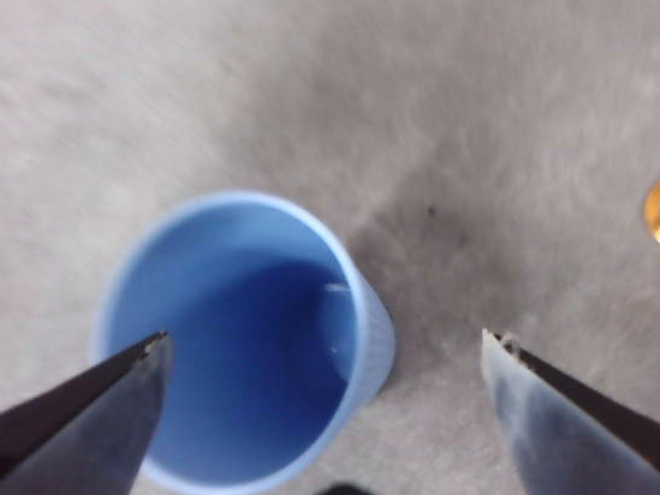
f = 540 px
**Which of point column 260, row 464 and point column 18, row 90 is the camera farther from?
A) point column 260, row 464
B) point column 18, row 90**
B)

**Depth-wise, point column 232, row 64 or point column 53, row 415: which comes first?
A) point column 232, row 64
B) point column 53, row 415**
B)

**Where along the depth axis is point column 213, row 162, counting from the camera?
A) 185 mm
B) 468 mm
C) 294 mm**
C)

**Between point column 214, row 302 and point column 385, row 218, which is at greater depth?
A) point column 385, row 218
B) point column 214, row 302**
A)

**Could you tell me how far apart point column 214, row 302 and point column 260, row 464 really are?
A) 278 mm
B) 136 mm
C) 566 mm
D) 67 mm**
D)

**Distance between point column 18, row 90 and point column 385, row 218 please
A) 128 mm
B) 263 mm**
B)

